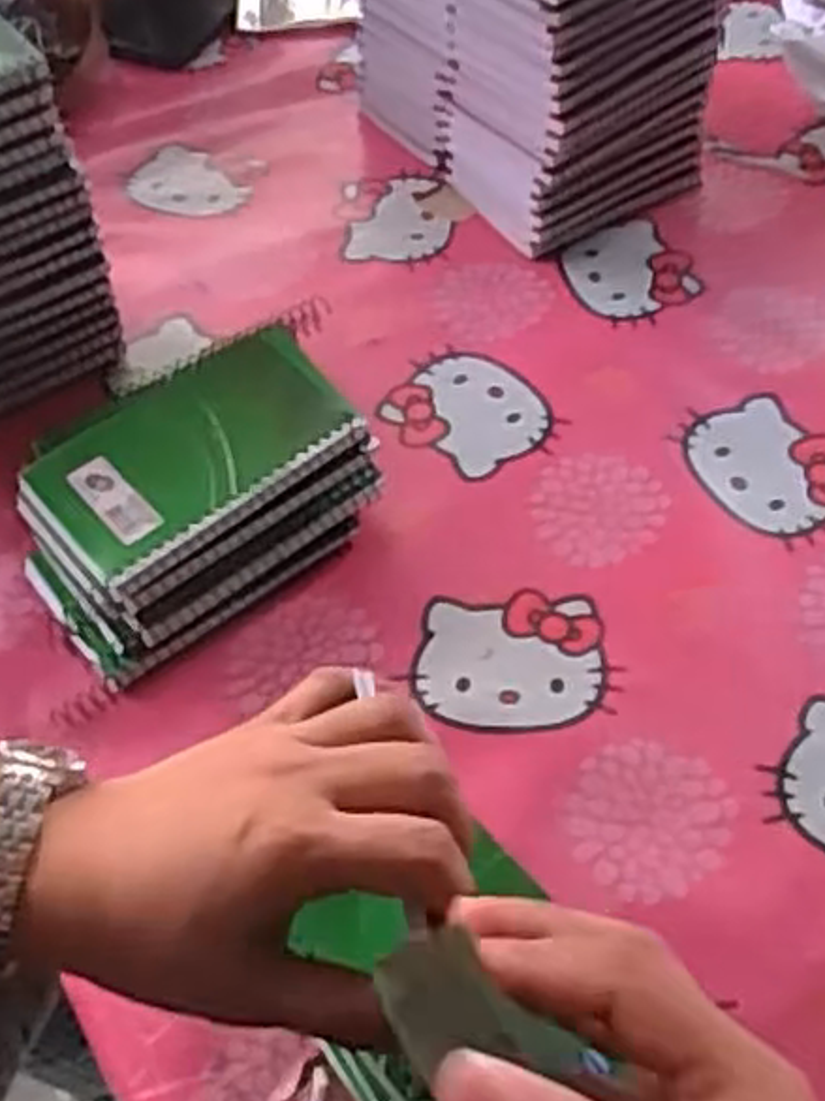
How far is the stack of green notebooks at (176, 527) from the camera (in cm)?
56.8
